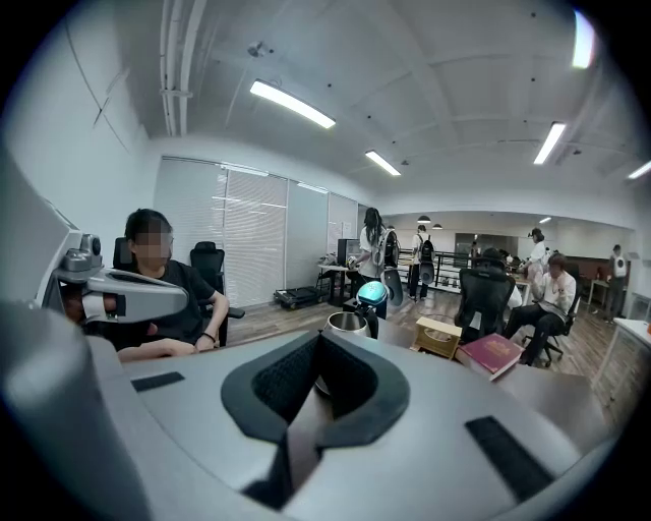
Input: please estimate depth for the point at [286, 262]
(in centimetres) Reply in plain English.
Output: The distance between the lens and the point at [286, 262] is 294.7 centimetres.
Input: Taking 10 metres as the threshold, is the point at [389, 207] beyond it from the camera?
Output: no
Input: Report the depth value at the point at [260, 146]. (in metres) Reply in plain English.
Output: The depth of the point at [260, 146] is 2.332 metres.
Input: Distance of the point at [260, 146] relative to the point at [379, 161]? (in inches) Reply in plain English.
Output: The 3D distance between the point at [379, 161] and the point at [260, 146] comes to 91.7 inches.
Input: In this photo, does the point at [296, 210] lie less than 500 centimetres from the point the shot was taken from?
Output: yes
